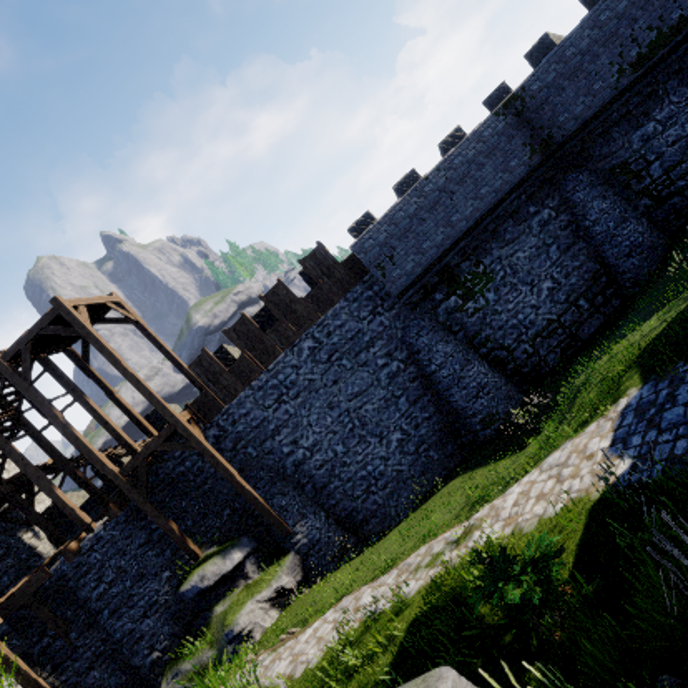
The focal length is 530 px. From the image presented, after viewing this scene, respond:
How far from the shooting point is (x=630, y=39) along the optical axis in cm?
1520

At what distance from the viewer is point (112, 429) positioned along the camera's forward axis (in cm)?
2288

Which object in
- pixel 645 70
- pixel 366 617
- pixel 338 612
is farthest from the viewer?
pixel 645 70

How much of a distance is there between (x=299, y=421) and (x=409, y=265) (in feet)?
24.4

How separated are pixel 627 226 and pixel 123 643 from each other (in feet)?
77.2

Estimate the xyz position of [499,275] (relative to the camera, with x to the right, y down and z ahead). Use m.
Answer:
(6.15, -2.74, 20.05)

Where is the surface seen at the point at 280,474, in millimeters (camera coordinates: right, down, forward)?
(-2316, 4956, 21654)

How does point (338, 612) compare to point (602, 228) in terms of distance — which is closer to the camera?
point (338, 612)

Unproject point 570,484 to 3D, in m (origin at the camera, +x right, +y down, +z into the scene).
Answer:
(4.06, 2.47, 9.25)

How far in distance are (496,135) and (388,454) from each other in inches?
512

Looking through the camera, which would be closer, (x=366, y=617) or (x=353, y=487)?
(x=366, y=617)

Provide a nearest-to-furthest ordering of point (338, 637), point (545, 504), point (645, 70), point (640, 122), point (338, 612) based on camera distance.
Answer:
point (545, 504)
point (338, 637)
point (338, 612)
point (645, 70)
point (640, 122)

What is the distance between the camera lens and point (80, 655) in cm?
2133

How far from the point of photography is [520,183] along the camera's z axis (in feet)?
62.6

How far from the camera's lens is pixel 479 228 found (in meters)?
19.4

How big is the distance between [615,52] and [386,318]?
12130 millimetres

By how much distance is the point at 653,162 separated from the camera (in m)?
17.3

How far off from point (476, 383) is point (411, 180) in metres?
10.0

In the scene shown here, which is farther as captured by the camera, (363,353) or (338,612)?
(363,353)

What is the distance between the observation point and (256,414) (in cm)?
2150

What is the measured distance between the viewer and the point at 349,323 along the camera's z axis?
2075 centimetres

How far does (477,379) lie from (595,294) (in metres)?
5.95

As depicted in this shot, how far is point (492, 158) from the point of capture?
1896cm
